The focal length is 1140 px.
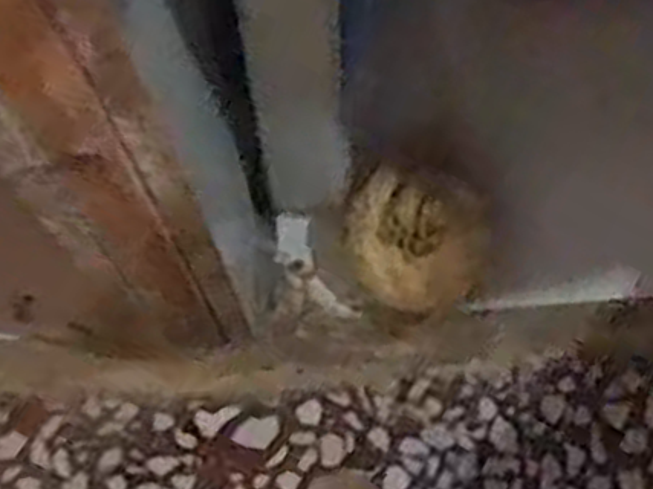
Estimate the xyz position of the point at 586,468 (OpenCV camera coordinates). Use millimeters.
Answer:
(98, 84, 425)

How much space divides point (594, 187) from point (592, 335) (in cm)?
6.0

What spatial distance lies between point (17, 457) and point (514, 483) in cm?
18.7

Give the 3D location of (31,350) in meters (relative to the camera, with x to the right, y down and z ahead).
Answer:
(-0.113, 0.041, 0.451)

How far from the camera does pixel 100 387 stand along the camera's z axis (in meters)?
0.448

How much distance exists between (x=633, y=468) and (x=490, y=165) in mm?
129

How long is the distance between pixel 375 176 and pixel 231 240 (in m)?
0.065

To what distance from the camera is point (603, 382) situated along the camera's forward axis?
1.430ft

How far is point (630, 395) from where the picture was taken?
0.434 meters

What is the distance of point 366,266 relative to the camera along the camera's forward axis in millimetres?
411

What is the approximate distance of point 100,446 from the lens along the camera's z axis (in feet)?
1.448

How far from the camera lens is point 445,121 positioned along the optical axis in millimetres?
448

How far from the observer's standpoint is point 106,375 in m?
0.449

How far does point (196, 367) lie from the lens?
1.466 feet

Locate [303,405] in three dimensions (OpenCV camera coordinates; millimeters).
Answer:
(-9, 62, 440)

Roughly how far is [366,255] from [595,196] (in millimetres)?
105

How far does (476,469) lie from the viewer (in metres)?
0.428

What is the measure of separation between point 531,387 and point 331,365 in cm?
7.8
